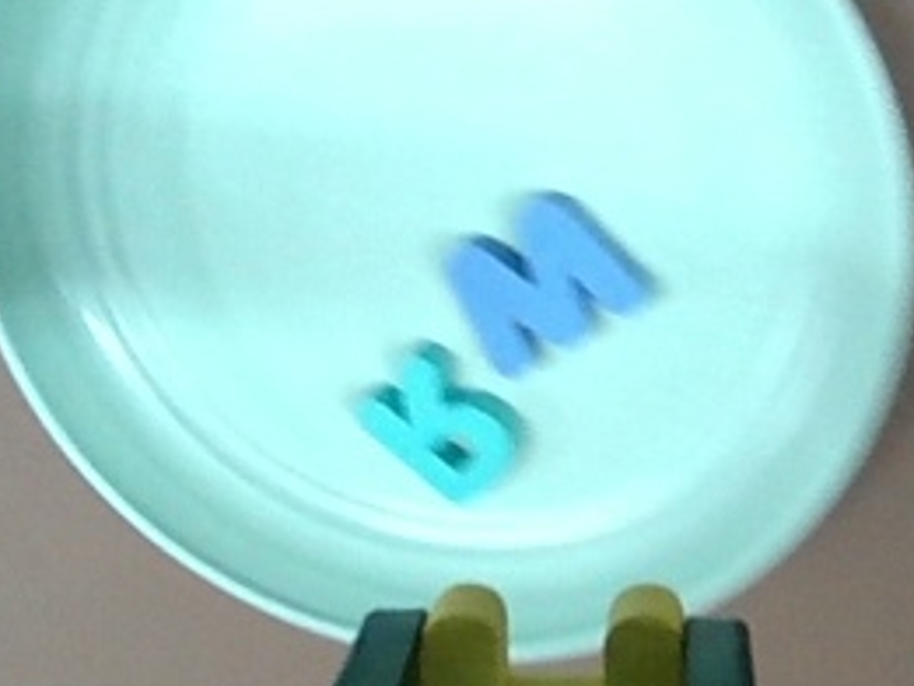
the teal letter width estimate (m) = 0.033
